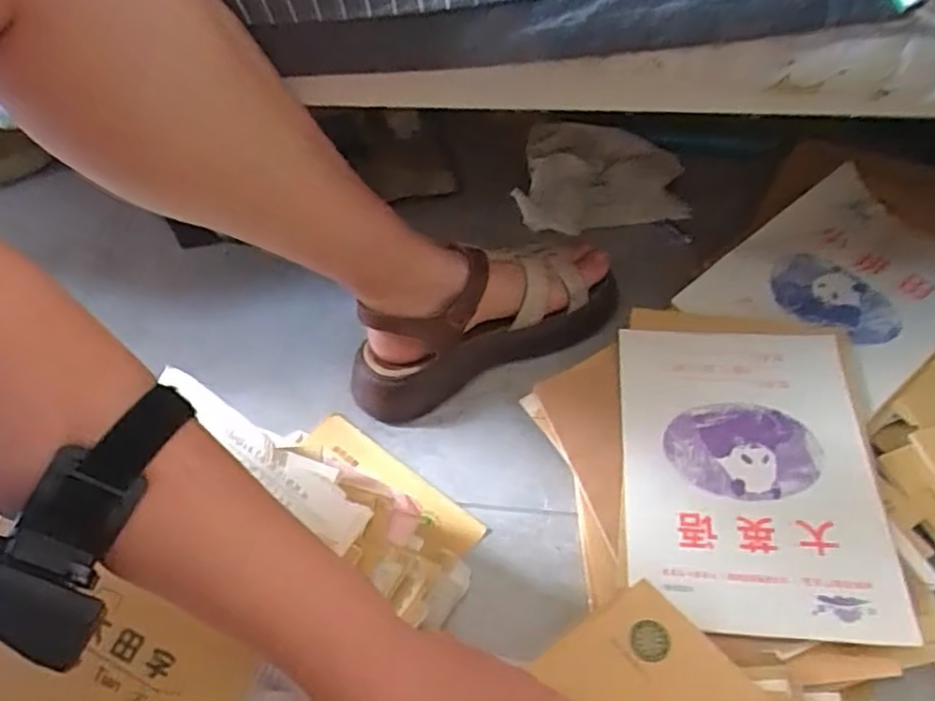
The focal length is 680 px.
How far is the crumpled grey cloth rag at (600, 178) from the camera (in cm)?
79.5
